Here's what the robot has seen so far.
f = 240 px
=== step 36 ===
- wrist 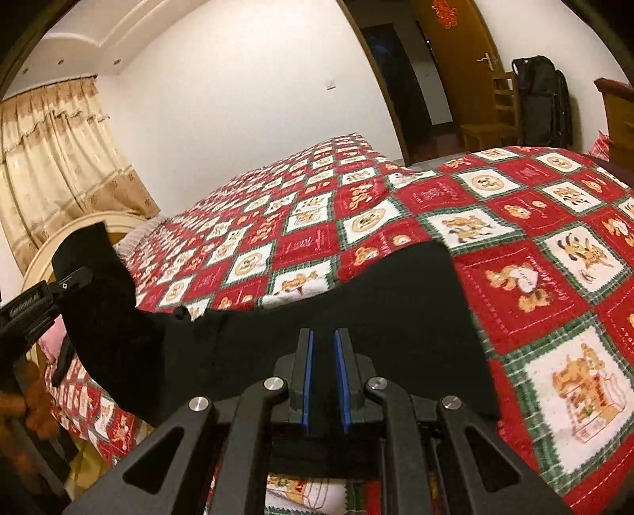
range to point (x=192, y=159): 2.04m
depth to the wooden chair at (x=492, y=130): 1.14m
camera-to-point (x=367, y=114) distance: 1.94m
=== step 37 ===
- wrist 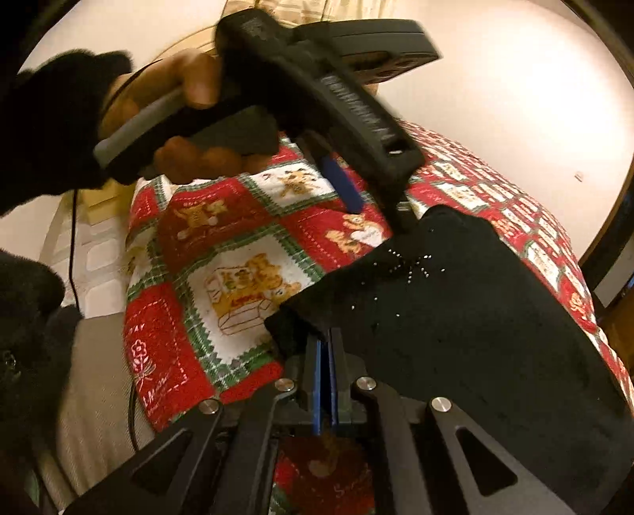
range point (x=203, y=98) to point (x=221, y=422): 0.13m
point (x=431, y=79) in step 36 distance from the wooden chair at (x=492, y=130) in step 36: 2.74m
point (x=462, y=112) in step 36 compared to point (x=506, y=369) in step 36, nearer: point (x=506, y=369) in step 36
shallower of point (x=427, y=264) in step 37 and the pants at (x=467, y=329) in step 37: the pants at (x=467, y=329) in step 37
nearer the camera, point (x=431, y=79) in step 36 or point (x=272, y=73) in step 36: point (x=272, y=73) in step 36
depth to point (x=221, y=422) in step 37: 0.06m
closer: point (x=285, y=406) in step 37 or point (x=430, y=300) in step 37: point (x=285, y=406) in step 37
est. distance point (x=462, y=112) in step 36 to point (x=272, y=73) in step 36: 1.89m
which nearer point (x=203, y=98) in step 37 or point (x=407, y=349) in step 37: point (x=203, y=98) in step 37
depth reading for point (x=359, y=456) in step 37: 0.09m
